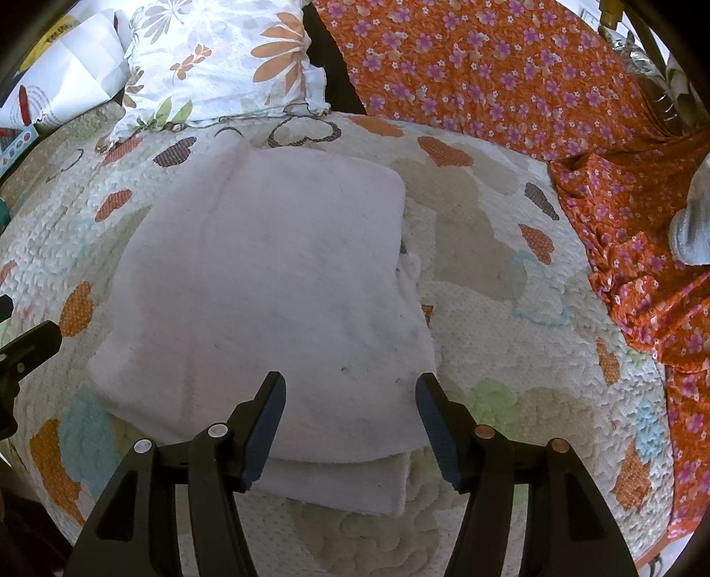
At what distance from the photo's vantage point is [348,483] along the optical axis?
115 mm

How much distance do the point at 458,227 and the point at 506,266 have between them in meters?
0.07

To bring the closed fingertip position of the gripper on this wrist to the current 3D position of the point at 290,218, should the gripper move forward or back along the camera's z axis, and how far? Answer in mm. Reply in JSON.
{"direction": "forward", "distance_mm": 50}

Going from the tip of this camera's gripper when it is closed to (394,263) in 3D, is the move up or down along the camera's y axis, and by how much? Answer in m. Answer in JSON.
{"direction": "up", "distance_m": 0.063}

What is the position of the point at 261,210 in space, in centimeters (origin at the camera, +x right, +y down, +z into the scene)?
(-6.4, -6.8, 17.9)

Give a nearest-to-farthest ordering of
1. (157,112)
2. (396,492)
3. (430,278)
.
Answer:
1. (396,492)
2. (430,278)
3. (157,112)

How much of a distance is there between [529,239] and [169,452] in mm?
371

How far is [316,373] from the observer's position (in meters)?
0.13

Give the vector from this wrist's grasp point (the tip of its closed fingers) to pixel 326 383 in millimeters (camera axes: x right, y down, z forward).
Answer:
(-14, 2, 3)

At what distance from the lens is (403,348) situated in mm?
140

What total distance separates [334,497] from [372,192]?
0.21m

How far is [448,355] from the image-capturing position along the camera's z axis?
0.615ft

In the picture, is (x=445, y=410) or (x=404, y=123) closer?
(x=445, y=410)

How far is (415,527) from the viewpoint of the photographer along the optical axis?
0.390 feet

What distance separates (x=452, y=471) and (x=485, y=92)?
0.56 meters

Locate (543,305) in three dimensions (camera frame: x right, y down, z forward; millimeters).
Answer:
(196, 0, 229)

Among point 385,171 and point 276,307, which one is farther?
point 385,171

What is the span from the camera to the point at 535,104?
0.32m

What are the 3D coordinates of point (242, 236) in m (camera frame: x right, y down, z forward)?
(-0.071, -0.045, 0.164)

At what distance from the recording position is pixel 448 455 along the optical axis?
0.236 ft

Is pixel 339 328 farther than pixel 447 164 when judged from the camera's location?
No

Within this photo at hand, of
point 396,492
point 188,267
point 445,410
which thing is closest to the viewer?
point 445,410

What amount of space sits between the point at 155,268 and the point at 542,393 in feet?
0.98

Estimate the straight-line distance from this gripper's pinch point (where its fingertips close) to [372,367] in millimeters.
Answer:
13

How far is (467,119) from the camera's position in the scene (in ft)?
1.29

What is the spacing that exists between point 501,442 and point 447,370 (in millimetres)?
116

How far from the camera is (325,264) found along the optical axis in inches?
6.45
